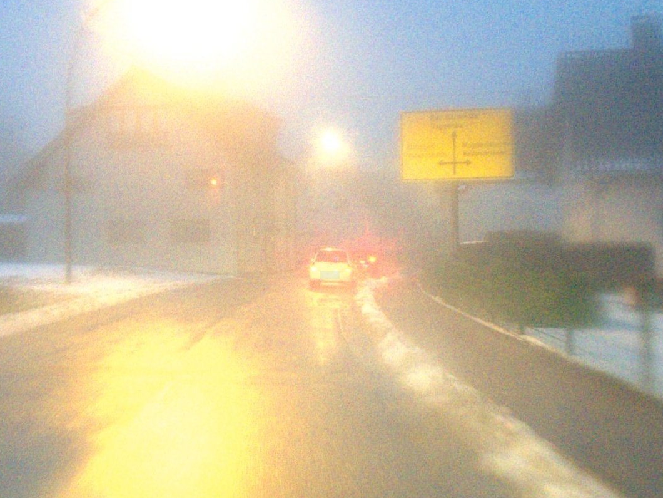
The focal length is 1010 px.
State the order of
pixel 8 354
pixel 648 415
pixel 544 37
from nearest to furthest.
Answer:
pixel 648 415 → pixel 8 354 → pixel 544 37

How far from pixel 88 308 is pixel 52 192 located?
106ft

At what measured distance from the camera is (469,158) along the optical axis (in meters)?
25.3

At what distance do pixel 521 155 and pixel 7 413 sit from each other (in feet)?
60.2

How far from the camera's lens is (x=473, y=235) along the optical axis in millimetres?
25314

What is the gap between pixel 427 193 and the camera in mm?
25482

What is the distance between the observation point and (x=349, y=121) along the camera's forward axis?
25.5 metres

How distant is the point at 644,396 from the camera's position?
9699mm

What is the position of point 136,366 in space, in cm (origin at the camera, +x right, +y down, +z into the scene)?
(-227, 130, 1162)

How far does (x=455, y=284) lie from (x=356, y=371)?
1372cm

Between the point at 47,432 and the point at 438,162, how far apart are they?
18.6 metres

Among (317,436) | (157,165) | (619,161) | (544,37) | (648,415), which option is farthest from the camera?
(157,165)

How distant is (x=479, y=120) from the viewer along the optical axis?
2517 centimetres

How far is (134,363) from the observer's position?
12489 mm

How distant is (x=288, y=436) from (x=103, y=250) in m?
45.2

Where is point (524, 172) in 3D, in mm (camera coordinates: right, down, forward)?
(4718, -1792, 25071)

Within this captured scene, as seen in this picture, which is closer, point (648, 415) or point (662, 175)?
point (648, 415)

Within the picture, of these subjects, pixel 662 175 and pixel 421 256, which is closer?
pixel 421 256

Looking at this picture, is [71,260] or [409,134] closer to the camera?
[409,134]

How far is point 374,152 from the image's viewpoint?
25.5 m

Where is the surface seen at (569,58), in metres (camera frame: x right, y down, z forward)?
(5.71, -4.37, 24.61)

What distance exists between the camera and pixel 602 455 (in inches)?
283

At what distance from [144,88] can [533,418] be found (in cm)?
4519
